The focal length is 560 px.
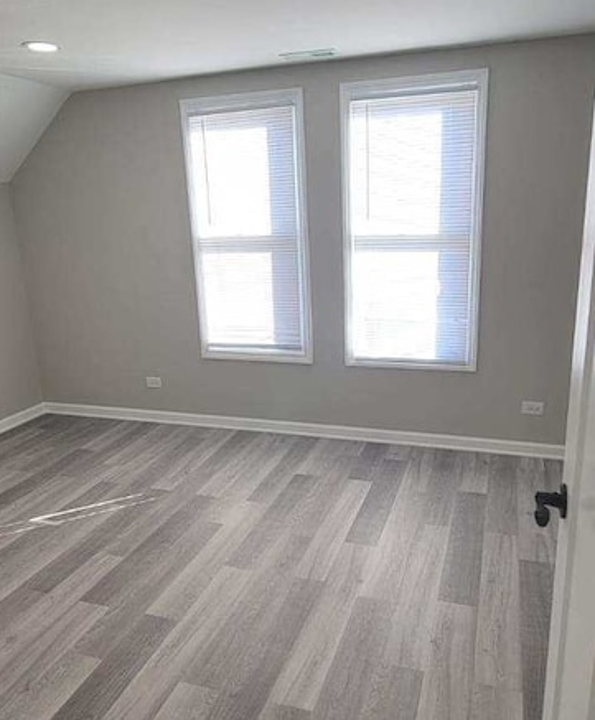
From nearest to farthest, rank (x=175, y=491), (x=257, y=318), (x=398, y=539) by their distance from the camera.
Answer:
(x=398, y=539), (x=175, y=491), (x=257, y=318)

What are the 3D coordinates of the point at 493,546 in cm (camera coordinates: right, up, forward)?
(93, -88, 257)

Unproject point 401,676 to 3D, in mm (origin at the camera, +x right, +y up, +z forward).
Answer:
(360, -1088, 1870)

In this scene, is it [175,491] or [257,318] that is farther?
[257,318]

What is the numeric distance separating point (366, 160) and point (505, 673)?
110 inches

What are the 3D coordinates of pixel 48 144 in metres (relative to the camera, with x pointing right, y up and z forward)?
(-1.79, 1.55, 4.14)

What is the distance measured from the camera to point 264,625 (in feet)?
7.02

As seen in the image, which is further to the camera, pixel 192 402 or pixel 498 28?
pixel 192 402

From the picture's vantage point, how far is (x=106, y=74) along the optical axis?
11.5 ft

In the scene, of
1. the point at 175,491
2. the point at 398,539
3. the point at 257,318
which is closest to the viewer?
the point at 398,539

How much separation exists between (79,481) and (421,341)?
7.59ft

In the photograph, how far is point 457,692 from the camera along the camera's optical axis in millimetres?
1796

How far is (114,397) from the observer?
4.51 m

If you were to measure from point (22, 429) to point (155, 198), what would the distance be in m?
2.07

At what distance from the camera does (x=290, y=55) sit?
3.18 meters

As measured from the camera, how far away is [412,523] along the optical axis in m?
2.80

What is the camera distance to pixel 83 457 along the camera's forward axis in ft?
12.5

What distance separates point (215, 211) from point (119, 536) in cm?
220

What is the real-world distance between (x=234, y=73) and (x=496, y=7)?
67.0 inches

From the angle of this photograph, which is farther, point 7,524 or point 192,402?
point 192,402

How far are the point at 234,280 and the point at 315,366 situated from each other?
0.83 metres

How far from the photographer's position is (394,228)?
3.48 metres

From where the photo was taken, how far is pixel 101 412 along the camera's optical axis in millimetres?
4572
